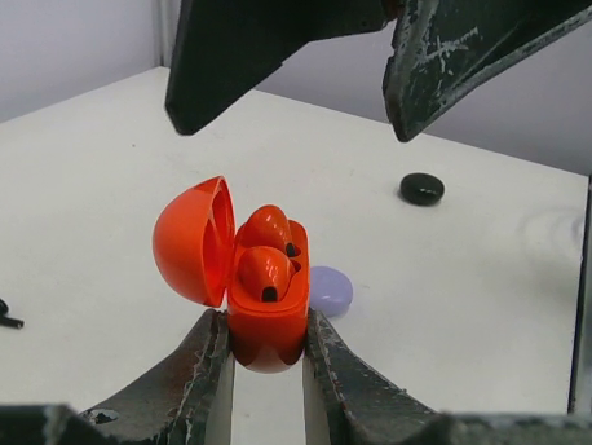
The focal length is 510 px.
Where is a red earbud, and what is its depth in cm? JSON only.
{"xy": [266, 227], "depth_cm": 13.3}
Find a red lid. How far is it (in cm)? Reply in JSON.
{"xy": [195, 227], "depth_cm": 12.2}
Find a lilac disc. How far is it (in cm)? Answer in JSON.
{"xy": [330, 287], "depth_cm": 40.8}
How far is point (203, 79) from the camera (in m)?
0.178
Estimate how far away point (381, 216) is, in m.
0.539
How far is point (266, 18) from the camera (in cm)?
19.3
